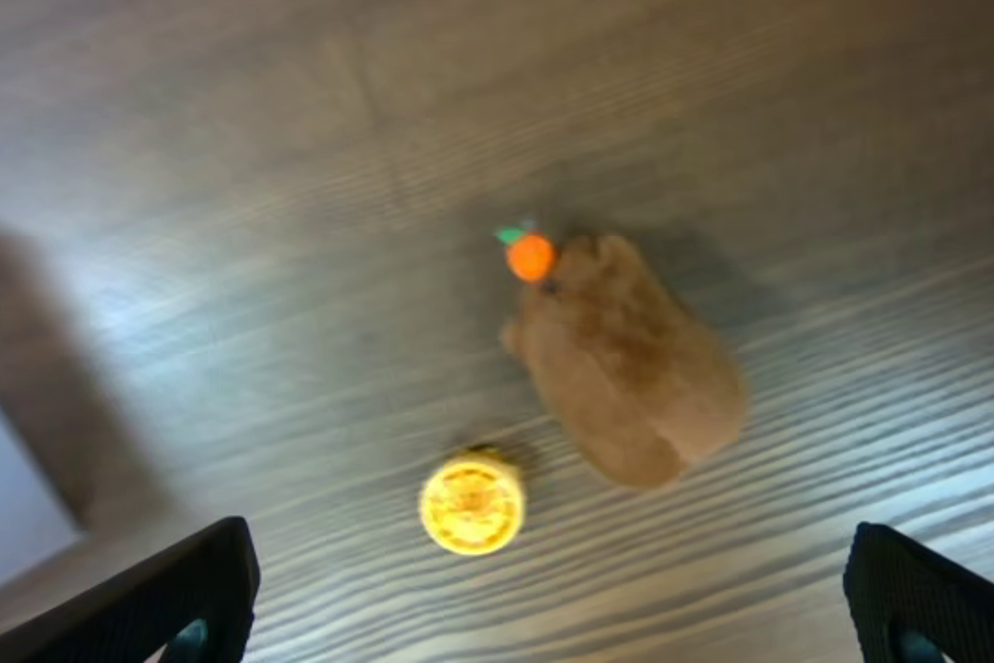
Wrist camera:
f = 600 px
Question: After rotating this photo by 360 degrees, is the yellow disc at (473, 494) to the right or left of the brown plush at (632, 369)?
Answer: Left

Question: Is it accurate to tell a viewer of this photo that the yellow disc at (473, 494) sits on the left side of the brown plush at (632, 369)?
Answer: Yes

